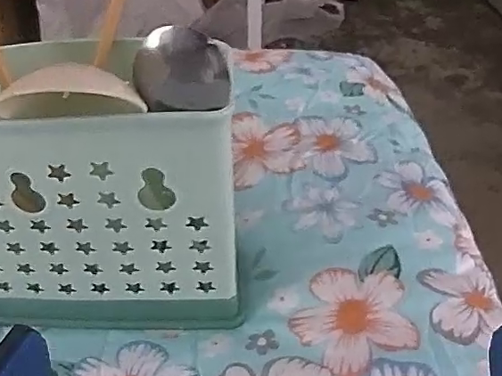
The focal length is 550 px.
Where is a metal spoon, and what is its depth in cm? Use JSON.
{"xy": [180, 67], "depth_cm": 18.4}
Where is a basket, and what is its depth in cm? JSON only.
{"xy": [57, 219], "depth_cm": 22.7}
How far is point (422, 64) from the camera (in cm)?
157.2
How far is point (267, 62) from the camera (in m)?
0.463
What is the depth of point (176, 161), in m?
0.207
